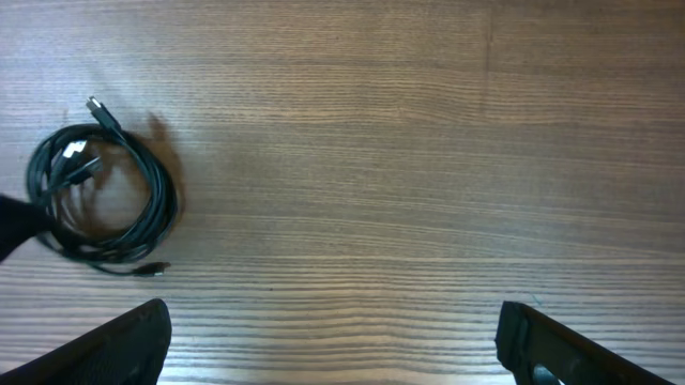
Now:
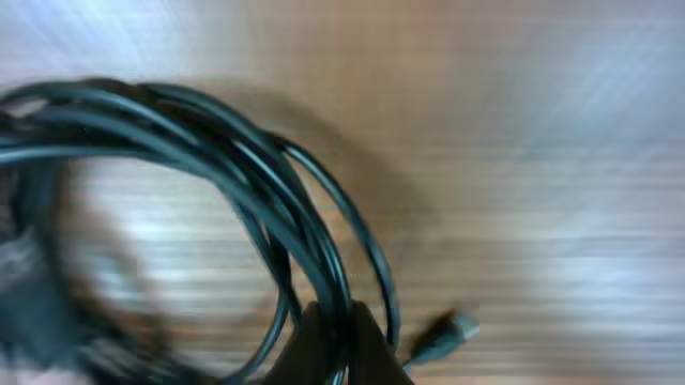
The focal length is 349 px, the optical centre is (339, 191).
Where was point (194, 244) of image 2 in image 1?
[71, 295]
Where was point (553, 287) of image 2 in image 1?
[213, 317]
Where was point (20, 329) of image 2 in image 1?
out of view
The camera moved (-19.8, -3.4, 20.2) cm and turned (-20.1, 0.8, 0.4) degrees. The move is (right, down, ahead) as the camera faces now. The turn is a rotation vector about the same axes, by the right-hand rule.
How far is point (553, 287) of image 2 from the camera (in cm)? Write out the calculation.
In image 1: (213, 317)
Lens distortion: small
Without the rotation = (213, 317) rotated by (20.1, -0.8, -0.4) degrees = (216, 191)
Disparity in x = 216 − 553 = -337 px
Pixels from centre = 216 − 339 = -123 px
Depth = (focal length × move right − pixels from centre × move ahead) / disparity = (349 × (-19.8) − (-123) × 20.2) / (-337) = (-6910.2 − (-2484.6)) / (-337) = -4425.6 / (-337) = 13.1 cm
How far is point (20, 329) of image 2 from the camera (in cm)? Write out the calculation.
In image 1: out of view, so can't triangulate
Estimated depth ≈ 12.6 cm
